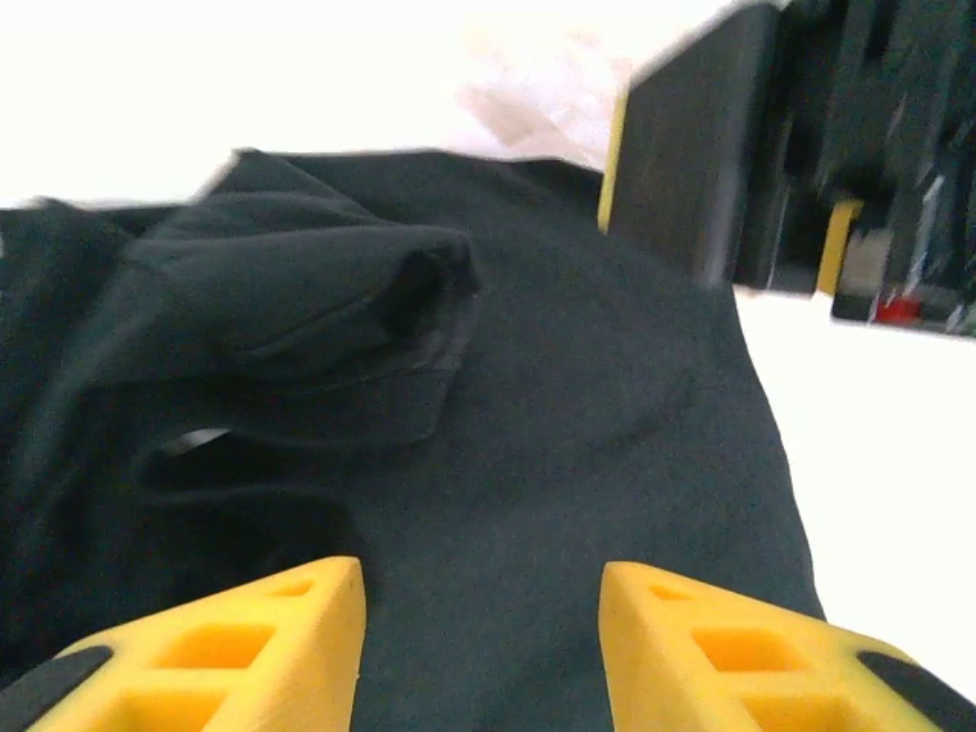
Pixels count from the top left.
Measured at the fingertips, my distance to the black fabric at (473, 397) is one hundred thirty millimetres.
